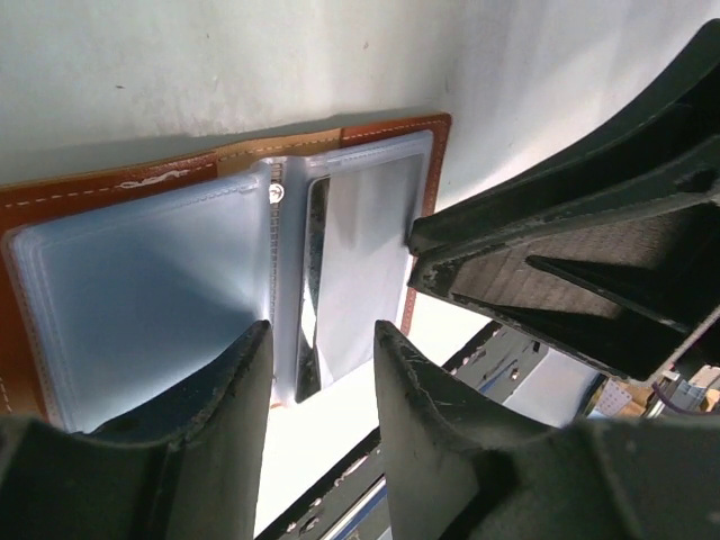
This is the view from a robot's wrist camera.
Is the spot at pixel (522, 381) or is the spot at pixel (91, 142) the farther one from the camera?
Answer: The spot at pixel (522, 381).
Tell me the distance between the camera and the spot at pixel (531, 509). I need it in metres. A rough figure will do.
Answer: ~0.04 m.
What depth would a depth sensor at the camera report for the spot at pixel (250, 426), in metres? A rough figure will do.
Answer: ~0.10 m.
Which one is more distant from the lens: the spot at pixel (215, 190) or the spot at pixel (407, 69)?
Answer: The spot at pixel (407, 69).
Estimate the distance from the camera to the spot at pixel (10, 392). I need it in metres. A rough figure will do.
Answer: ~0.10 m.
